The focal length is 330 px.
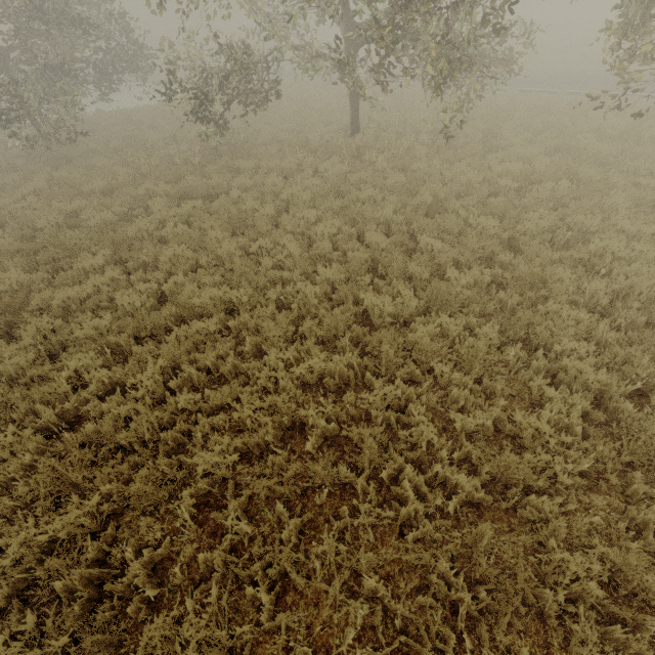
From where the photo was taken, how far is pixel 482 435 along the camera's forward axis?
14.0 ft

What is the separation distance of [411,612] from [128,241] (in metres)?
9.17

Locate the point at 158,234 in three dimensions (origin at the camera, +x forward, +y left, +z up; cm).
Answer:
(868, 449, 245)

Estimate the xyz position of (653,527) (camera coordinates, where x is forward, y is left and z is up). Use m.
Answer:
(3.21, -3.19, -1.96)

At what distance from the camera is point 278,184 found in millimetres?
10070

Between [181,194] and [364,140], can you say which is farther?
[364,140]

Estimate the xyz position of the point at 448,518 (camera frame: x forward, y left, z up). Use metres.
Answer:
(3.62, -1.34, -2.11)

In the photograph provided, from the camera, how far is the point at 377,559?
3.19 m

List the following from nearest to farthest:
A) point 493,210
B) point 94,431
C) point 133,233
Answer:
point 94,431 < point 493,210 < point 133,233

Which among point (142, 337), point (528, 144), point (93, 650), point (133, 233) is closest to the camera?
point (93, 650)

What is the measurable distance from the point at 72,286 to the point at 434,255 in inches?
311

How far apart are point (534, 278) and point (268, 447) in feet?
17.0

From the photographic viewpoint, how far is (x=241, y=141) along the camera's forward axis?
46.7 ft

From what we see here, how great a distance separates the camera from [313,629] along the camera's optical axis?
120 inches

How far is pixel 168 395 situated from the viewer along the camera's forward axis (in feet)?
15.8

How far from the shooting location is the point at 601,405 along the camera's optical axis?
4.42 meters

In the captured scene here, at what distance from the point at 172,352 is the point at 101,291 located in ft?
9.37

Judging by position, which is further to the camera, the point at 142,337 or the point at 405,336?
the point at 142,337

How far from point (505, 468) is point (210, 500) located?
11.3 ft

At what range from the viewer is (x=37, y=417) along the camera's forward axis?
4.82 metres

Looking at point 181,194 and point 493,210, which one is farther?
point 181,194

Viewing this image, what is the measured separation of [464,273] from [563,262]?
2.01 meters

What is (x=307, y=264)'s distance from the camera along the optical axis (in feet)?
22.2
